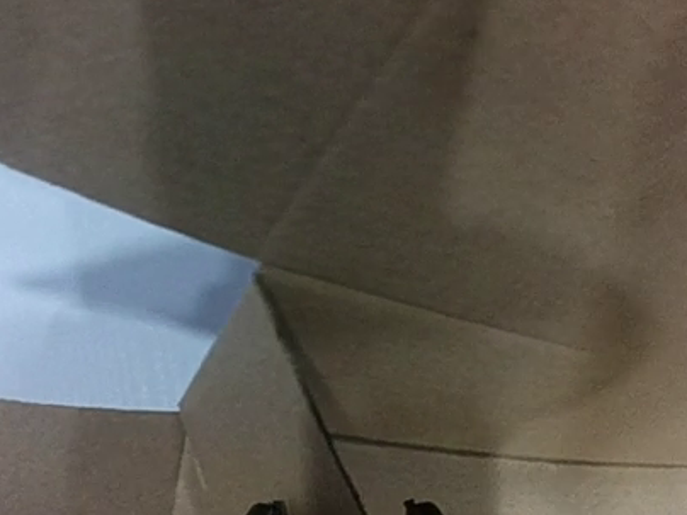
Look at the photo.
[request] What depth would a depth sensor at the camera report for the box seen at (507,148)?
A. 87 mm
B. 269 mm
C. 153 mm
D. 49 mm
[reply] A.
[request] I'd like the distance from the camera to pixel (193,512).
A. 263 mm
B. 153 mm
C. 88 mm
[reply] B.
[request] How much extra depth does pixel (641,502) have over pixel (352,507)?
A. 121 mm
B. 18 mm
C. 34 mm
D. 64 mm
[reply] A.
[request] Estimate the extra distance from the camera to pixel (67,435) compared with pixel (482,223).
A. 101 mm
B. 55 mm
[reply] B.
[request] Let me know the depth of pixel (505,238).
A. 150 mm
B. 71 mm
C. 217 mm
D. 103 mm
[reply] D.
[request] What's the distance from my viewpoint to pixel (449,174)?
A. 91 mm
B. 129 mm
[reply] A.
